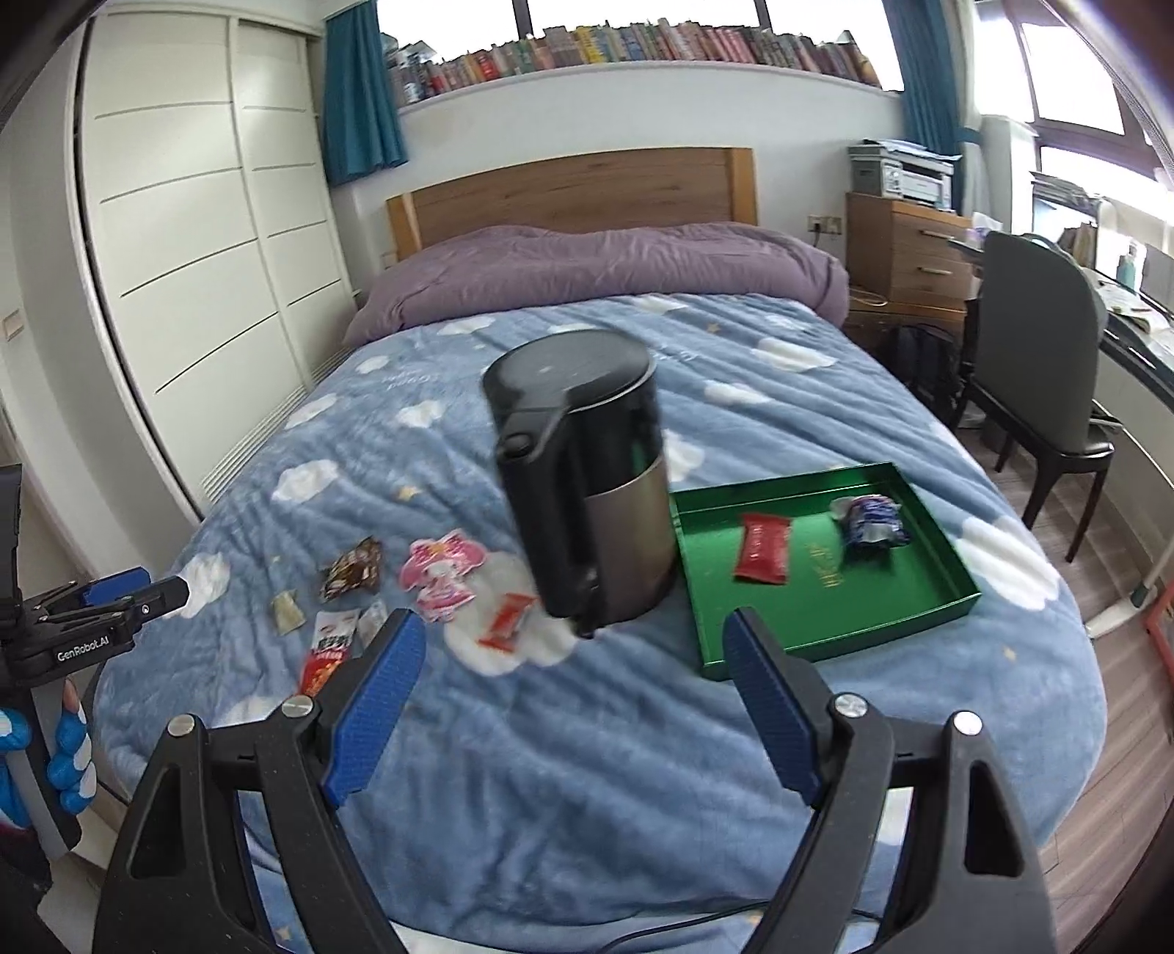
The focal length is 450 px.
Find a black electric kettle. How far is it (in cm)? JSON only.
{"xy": [588, 485], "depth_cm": 31.8}
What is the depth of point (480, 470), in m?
0.62
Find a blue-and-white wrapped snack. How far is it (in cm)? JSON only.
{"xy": [870, 519], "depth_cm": 39.1}
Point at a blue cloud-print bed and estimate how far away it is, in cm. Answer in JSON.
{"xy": [588, 771], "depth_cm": 29.2}
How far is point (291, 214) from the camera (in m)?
1.27
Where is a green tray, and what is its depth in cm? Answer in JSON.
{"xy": [947, 610], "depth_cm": 30.4}
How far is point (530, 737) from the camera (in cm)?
32.7
